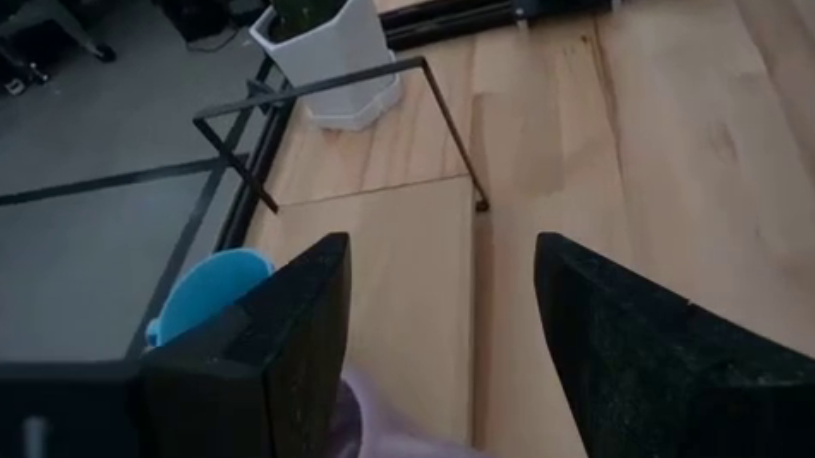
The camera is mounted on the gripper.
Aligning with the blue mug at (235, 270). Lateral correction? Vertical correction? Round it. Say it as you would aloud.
Thirteen centimetres left; fifteen centimetres down.
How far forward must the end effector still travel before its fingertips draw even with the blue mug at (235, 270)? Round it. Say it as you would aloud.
Twenty-five centimetres.
